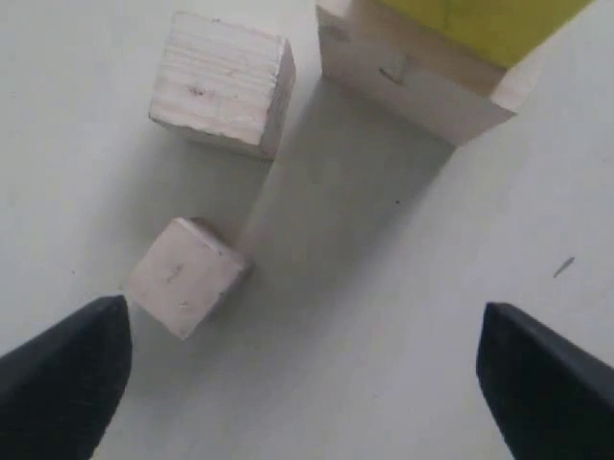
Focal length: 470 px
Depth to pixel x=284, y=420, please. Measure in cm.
24.0 centimetres.
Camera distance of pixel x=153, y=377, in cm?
24.5 centimetres.
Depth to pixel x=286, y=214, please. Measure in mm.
245 millimetres.
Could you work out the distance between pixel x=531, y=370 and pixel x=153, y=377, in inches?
7.9 inches.
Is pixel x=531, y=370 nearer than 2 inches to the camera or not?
No.
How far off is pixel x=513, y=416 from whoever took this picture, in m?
0.103 metres.
